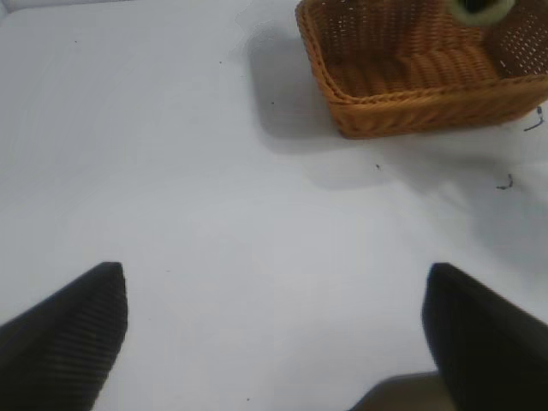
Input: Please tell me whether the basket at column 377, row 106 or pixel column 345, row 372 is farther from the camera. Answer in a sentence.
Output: Ranking the basket at column 377, row 106 and pixel column 345, row 372 by depth, the farther comes out as the basket at column 377, row 106.
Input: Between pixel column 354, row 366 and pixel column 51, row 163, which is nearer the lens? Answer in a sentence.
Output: Of pixel column 51, row 163 and pixel column 354, row 366, the camera is closer to pixel column 354, row 366.
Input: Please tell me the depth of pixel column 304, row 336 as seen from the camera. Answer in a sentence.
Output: The z-distance from the camera to pixel column 304, row 336 is 0.33 meters.
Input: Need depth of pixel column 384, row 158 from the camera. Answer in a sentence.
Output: Pixel column 384, row 158 lies at roughly 0.43 meters from the camera.
